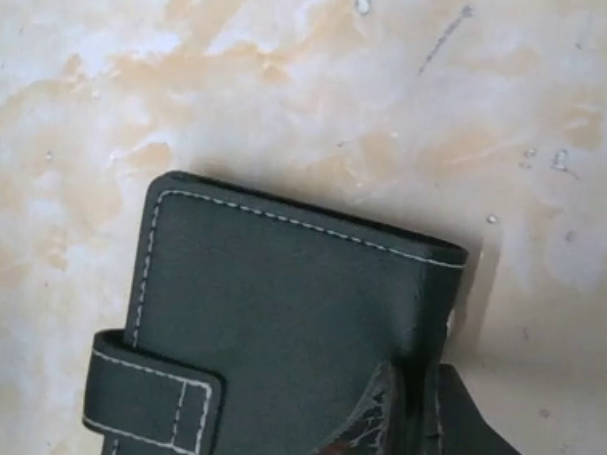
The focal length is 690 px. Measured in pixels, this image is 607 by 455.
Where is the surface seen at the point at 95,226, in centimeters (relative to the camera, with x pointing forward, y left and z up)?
(20.4, 5.5, 0.0)

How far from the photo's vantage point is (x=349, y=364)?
14.9 cm

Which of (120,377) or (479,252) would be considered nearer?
(479,252)

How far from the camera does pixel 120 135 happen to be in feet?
0.648

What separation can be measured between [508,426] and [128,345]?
0.298 ft

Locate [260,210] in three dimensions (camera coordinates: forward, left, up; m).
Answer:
(0.159, 0.009, 0.003)

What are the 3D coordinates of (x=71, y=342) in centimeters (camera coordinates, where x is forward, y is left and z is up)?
(21.0, 6.4, -3.3)

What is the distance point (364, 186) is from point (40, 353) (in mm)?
115

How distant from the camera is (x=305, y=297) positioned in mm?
154

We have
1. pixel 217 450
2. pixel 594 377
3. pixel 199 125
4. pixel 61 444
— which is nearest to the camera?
pixel 594 377

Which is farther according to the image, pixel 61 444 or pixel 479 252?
pixel 61 444

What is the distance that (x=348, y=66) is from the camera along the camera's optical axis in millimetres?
162

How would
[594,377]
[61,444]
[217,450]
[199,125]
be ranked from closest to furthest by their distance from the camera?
[594,377]
[217,450]
[199,125]
[61,444]

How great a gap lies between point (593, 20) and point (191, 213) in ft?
0.317

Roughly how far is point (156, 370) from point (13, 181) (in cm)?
8.4

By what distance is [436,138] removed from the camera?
0.152 metres

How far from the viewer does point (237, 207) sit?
161 mm

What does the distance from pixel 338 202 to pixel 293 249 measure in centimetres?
1.7

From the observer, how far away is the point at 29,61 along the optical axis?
0.214 metres

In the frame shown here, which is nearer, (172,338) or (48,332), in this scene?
(172,338)

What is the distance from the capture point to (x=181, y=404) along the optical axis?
164 millimetres

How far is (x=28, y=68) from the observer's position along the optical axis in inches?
8.42

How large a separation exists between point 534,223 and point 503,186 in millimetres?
10
